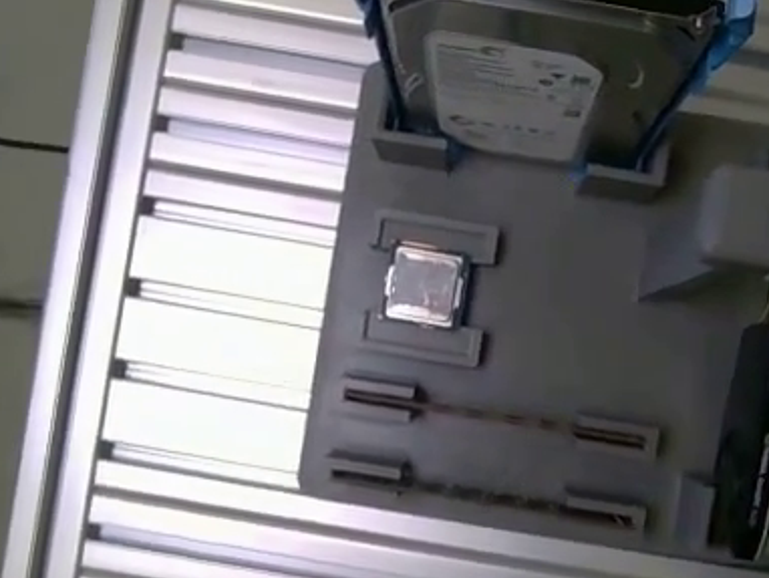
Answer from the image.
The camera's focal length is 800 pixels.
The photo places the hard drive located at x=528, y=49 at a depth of 251 mm.
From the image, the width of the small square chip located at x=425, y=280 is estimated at 34 mm.
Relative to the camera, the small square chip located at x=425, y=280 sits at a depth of 359 mm.
